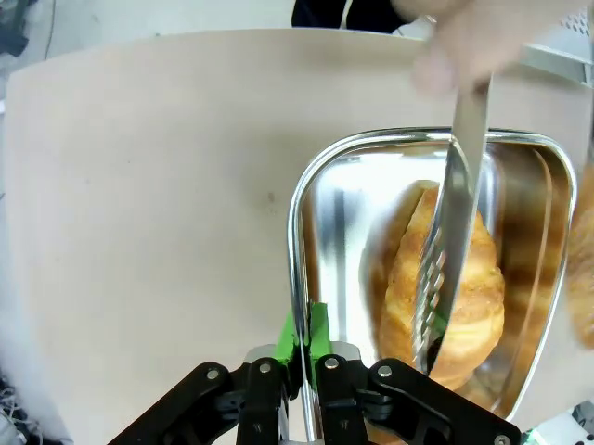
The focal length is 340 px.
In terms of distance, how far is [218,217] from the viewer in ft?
1.046

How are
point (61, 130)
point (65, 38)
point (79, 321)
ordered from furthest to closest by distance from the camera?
point (65, 38) → point (79, 321) → point (61, 130)

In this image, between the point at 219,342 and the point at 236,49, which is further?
the point at 219,342

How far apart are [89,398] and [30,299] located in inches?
5.68

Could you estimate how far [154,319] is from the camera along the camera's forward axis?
0.327 metres

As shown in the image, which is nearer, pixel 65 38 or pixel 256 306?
pixel 256 306

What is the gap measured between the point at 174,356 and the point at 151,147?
22.2cm

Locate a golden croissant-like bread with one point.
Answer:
(464, 306)

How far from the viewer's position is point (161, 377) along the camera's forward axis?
0.338m

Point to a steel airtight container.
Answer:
(306, 232)

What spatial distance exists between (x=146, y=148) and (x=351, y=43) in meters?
0.231

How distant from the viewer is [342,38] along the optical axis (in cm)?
30.4

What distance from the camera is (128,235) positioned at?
31.1 cm

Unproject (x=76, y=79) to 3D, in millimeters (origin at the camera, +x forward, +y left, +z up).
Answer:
(278, 234, 157)

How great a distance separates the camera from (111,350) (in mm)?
327

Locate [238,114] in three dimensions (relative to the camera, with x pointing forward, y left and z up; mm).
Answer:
(306, 56, 108)

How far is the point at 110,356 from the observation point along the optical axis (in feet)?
1.074

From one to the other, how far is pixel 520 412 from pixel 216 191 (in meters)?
0.589

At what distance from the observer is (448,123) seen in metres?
0.328
